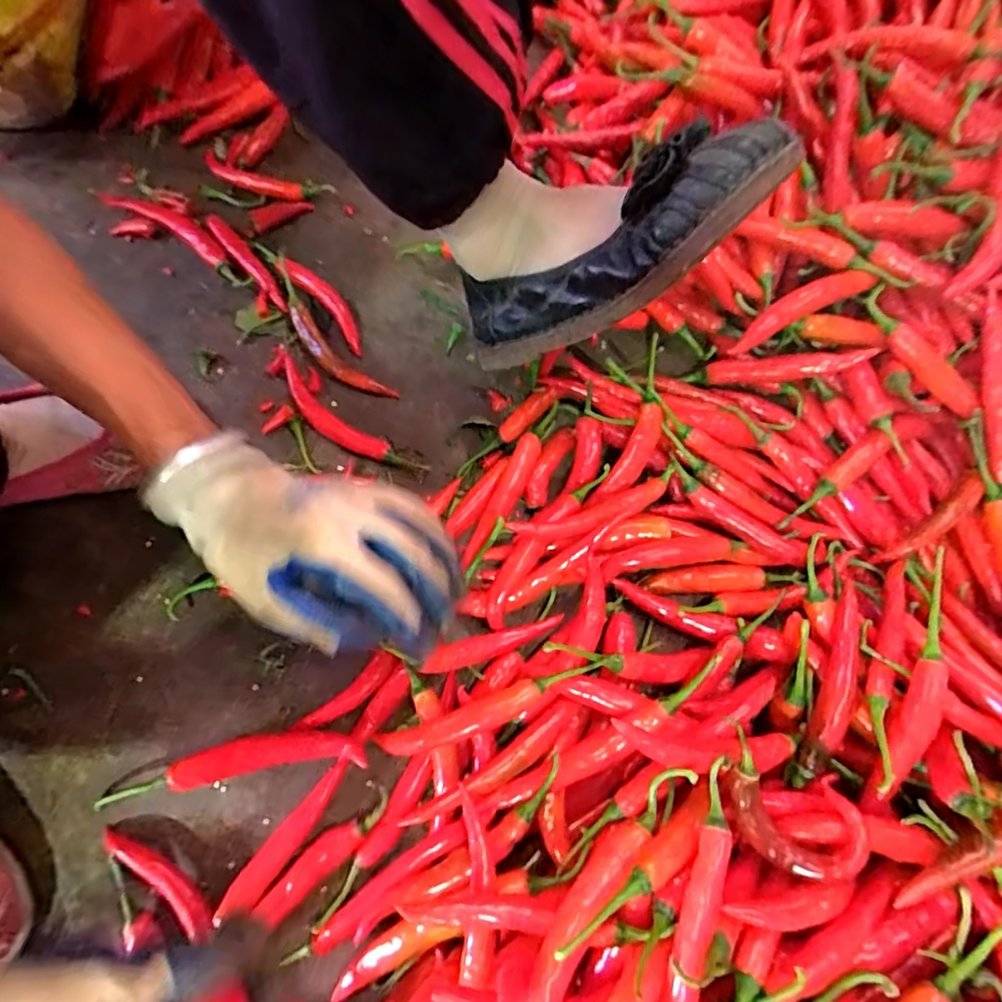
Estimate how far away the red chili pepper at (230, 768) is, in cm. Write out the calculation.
Edges: (98, 800), (366, 755)
Real size ≈ 18.2 cm
Size in pixels = √((366 - 98)² + (800 - 755)²) = 272 px
Focal length ≈ 560 px
Depth = focal length × real size / size in pixels = 560 × 18.2 / 272 = 37.5 cm
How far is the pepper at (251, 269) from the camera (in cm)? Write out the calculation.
Edges: (208, 215), (287, 310)
Real size ≈ 10.9 cm
Size in pixels = √((287 - 208)² + (310 - 215)²) = 124 px
Depth = focal length × real size / size in pixels = 560 × 10.9 / 124 = 49.2 cm
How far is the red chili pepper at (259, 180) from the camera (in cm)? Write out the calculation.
Edges: (205, 153), (332, 191)
Real size ≈ 12.3 cm
Size in pixels = √((332 - 205)² + (191 - 153)²) = 133 px
Depth = focal length × real size / size in pixels = 560 × 12.3 / 133 = 51.8 cm
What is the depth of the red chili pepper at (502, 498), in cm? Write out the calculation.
Edges: (535, 435), (471, 563)
Real size ≈ 11.0 cm
Size in pixels = √((535 - 471)² + (563 - 435)²) = 143 px
Depth = focal length × real size / size in pixels = 560 × 11.0 / 143 = 43.1 cm
